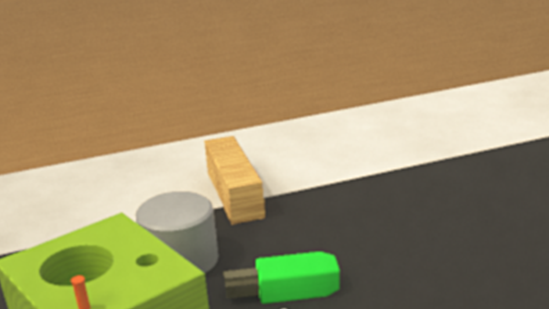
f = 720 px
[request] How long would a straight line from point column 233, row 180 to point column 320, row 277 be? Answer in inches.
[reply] approximately 3.3 inches
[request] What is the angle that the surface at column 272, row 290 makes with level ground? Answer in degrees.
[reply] approximately 90 deg
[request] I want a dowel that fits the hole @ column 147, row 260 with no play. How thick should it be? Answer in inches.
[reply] approximately 0.3 inches
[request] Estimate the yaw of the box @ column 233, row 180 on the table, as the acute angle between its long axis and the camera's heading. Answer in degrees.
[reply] approximately 15 deg
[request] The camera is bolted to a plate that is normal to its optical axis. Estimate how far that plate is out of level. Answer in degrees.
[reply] approximately 64 deg
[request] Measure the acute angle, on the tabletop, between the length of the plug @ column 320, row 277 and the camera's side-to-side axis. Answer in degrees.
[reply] approximately 7 deg
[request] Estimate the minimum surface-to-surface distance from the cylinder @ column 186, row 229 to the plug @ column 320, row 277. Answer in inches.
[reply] approximately 0.7 inches
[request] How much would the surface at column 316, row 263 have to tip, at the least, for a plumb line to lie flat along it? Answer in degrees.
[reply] approximately 89 deg
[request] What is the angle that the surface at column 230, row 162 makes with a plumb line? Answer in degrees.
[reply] approximately 90 deg
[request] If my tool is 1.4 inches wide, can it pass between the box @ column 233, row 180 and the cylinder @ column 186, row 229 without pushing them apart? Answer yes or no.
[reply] no
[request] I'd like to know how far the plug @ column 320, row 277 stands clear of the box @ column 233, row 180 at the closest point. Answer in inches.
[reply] approximately 2.2 inches
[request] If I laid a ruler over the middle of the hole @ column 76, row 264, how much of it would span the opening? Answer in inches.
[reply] approximately 1.1 inches
